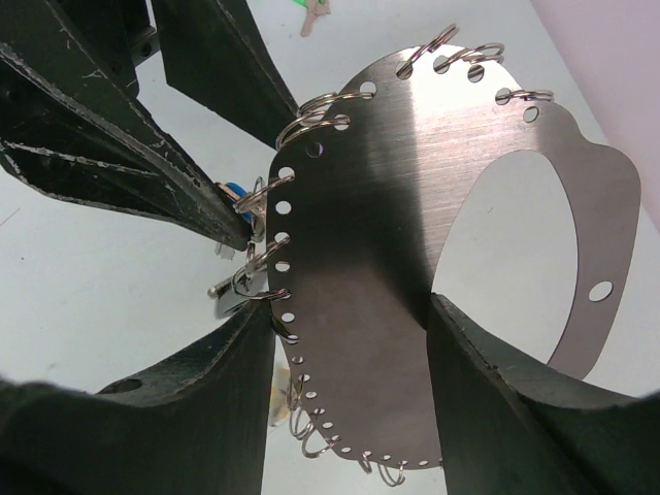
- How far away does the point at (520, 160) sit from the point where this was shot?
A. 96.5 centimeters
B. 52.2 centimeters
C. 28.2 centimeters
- B. 52.2 centimeters
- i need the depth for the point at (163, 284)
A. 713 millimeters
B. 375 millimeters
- B. 375 millimeters
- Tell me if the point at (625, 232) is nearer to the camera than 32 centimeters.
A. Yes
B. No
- A. Yes
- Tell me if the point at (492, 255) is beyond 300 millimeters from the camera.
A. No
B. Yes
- B. Yes
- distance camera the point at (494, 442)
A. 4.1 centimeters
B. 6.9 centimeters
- B. 6.9 centimeters
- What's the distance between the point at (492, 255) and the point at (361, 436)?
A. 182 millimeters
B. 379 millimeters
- B. 379 millimeters
